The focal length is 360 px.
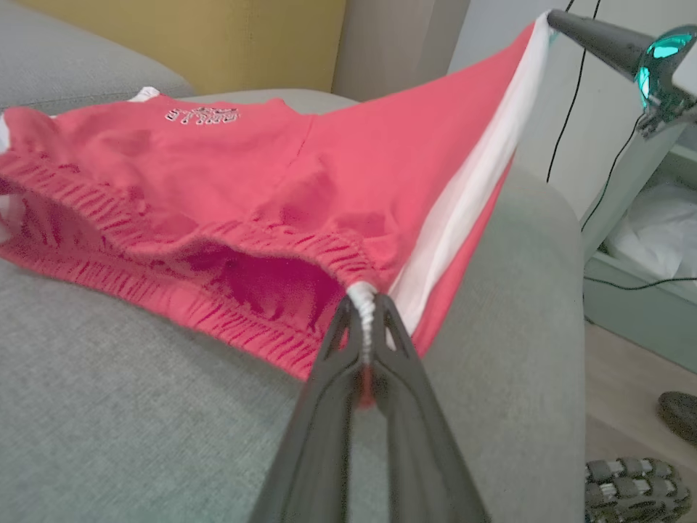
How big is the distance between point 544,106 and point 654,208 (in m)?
0.373

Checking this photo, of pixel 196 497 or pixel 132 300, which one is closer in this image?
pixel 196 497

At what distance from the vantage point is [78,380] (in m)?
0.127

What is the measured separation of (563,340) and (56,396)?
0.264m

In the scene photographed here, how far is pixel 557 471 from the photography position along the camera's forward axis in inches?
6.06

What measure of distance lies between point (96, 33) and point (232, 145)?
28.58 inches

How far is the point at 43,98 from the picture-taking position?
437 millimetres

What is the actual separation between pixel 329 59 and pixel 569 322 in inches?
31.60

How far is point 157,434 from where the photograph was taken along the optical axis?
11.9 cm

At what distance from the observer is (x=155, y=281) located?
159 millimetres

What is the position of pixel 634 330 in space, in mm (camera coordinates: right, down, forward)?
(669, 162, 781)

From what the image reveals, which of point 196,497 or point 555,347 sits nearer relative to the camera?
point 196,497

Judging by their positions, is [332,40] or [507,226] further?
[332,40]

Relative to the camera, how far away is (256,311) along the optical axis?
14.8cm

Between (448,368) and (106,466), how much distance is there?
0.144m

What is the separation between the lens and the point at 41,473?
0.104m

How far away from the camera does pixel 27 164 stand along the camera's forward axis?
16.5cm

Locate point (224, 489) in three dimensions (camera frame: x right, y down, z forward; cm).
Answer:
(-4.0, 7.4, 11.2)

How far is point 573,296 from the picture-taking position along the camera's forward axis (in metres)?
0.271

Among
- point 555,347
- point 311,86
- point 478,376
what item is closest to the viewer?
point 478,376

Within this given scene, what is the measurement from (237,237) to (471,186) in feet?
0.323

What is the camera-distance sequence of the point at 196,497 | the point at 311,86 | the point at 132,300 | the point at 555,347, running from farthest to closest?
the point at 311,86
the point at 555,347
the point at 132,300
the point at 196,497

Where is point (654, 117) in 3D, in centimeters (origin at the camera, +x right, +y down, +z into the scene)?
(20.6, -9.8, 22.7)
